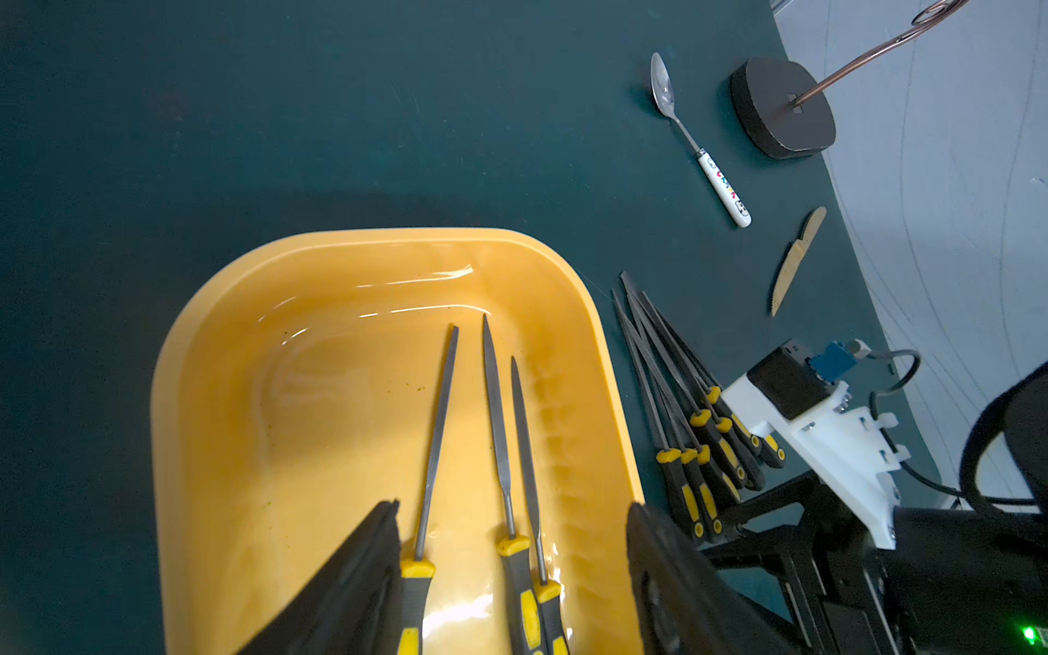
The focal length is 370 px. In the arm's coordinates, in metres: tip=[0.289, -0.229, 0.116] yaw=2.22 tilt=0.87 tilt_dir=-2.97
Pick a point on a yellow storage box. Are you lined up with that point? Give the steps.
Yellow storage box: at (317, 368)
Going straight down, the gripper lands at: (424, 481)
Error right in the picture ≈ -0.052 m
Error up in the picture ≈ 0.048 m
Picture right, in the arm's axes = (cos(yaw), sin(yaw)) = (cos(2.22), sin(2.22)) = (-0.605, 0.797)
Picture up, in the arm's axes = (-sin(yaw), cos(yaw)) = (-0.797, -0.605)
Move = error right * picture right + error up * picture up = -0.052 * (-0.605, 0.797) + 0.048 * (-0.797, -0.605) = (-0.007, -0.070) m
Goal = tip + move = (0.289, -0.229) + (-0.007, -0.070) = (0.282, -0.299) m
Distance to move = sqrt((-0.007)^2 + (-0.070)^2) = 0.070 m
Lined up (within 0.02 m)? 0.070 >= 0.02, so no
